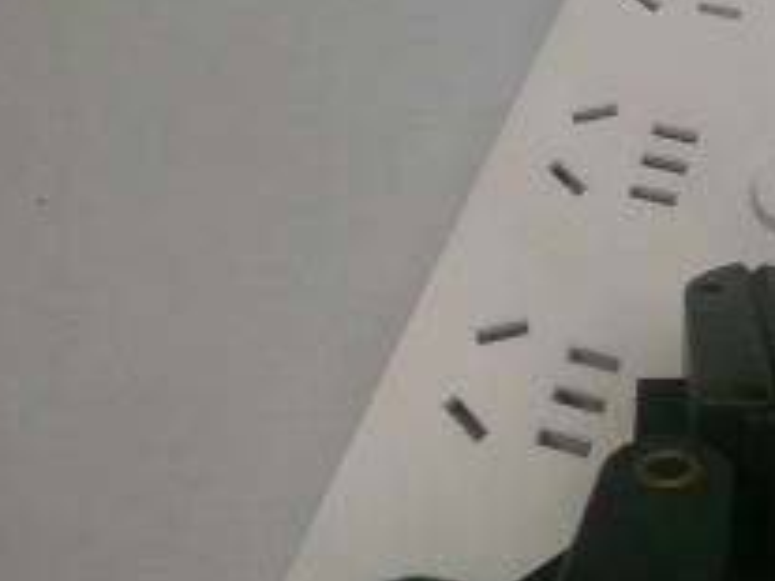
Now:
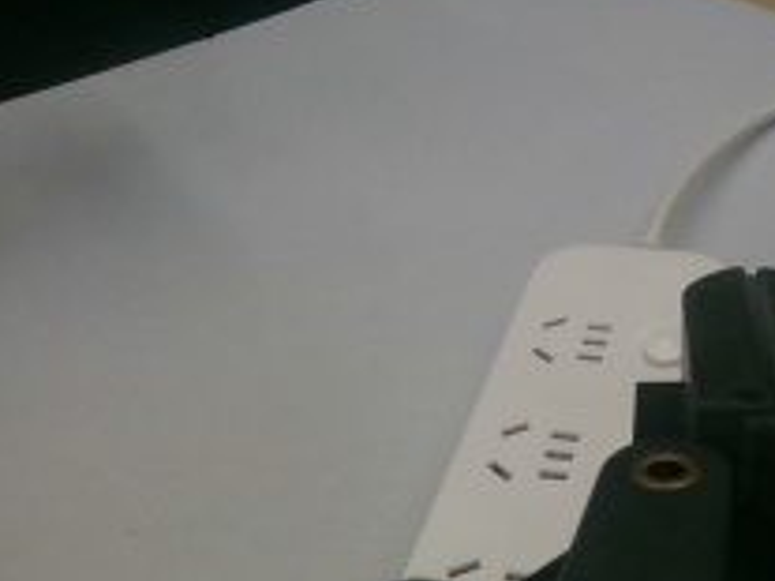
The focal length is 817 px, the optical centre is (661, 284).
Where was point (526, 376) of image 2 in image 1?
[614, 31]
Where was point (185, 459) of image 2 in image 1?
[112, 111]
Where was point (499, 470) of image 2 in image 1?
[565, 178]
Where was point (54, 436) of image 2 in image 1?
out of view
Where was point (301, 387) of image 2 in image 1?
[278, 24]
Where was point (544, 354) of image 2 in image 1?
out of view
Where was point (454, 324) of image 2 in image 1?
out of view
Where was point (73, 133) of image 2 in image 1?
out of view
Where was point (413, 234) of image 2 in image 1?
out of view
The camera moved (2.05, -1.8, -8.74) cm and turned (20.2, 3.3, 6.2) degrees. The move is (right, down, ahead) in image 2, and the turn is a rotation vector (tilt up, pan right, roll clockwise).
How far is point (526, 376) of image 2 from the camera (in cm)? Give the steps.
In image 1: (614, 31)
Lens distortion: small
Without the rotation = (614, 31) rotated by (-20.2, -3.3, -6.2) degrees = (558, 334)
Disparity in y = 334 - 376 = -42 px
Pixels from centre = 334 - 284 = 50 px
Depth = (focal length * move down - pixels from centre * move ahead) / disparity = (817 * (-1.8) - 50 * (-8.74)) / (-42) = (-1470.6 - (-437)) / (-42) = -1033.6 / (-42) = 24.6 cm
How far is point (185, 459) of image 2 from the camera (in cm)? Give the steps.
In image 1: (112, 111)
Lens distortion: small
Without the rotation = (112, 111) rotated by (-20.2, -3.3, -6.2) degrees = (40, 467)
Disparity in x = 40 - 185 = -145 px
Pixels from centre = 40 - 661 = -621 px
Depth = (focal length * move right - pixels from centre * move ahead) / disparity = (817 * 2.05 - (-621) * (-8.74)) / (-145) = (1674.85 - 5427.54) / (-145) = -3752.69 / (-145) = 25.9 cm
